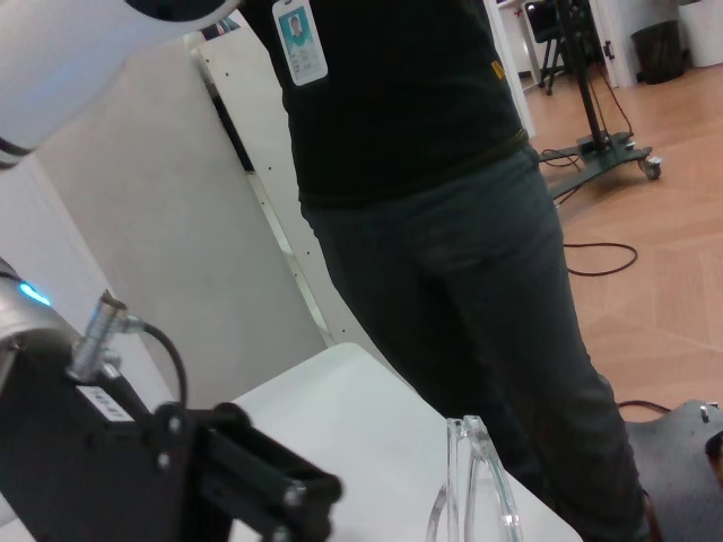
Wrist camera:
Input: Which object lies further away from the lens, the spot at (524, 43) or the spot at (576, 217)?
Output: The spot at (524, 43) lies farther out.
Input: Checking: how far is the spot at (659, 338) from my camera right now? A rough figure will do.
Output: Depth: 6 ft.
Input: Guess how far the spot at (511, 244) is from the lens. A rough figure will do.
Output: 3 ft.
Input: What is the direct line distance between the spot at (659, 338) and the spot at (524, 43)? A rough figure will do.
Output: Around 11 ft, point to point.
